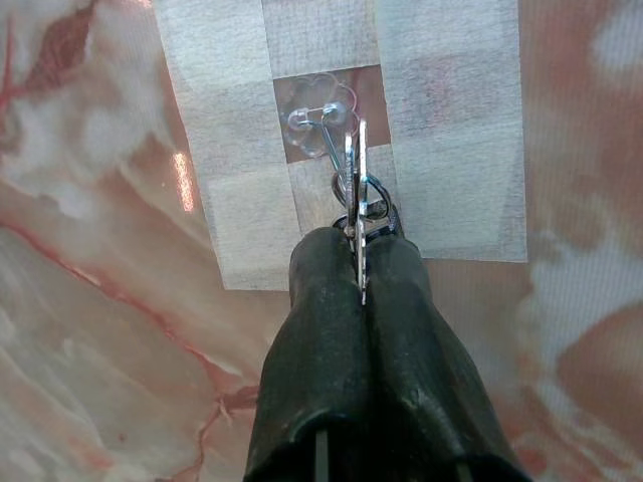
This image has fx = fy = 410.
Given 80 millimetres, is the hook at (332, 151) nearer the camera than that? nope
What depth does the camera see the point at (230, 370) at? No need to be exact. approx. 167 millimetres
For this image, determine the depth of the point at (579, 406). No need to be exact. approx. 130 millimetres
Is the point at (231, 348) in front of the point at (427, 53), as seen from the camera? nope
